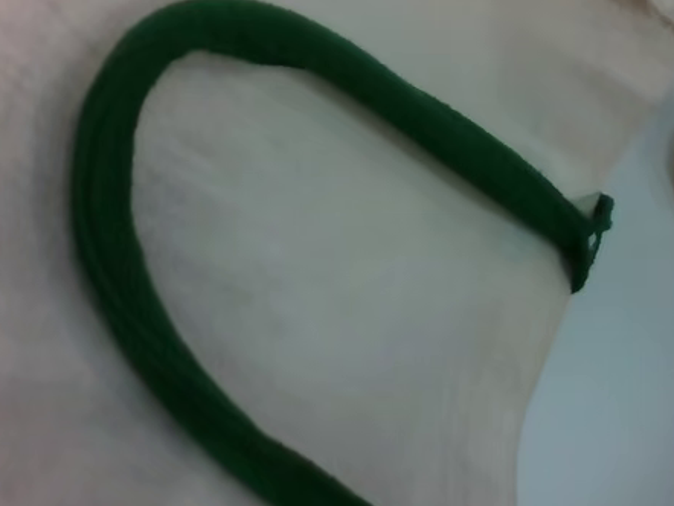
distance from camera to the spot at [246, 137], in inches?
9.7 in
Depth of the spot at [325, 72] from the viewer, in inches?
10.0 in
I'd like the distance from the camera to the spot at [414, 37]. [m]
0.276 m
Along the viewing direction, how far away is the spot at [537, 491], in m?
0.288 m
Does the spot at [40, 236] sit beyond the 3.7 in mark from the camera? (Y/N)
Y
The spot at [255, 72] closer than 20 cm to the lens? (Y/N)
N
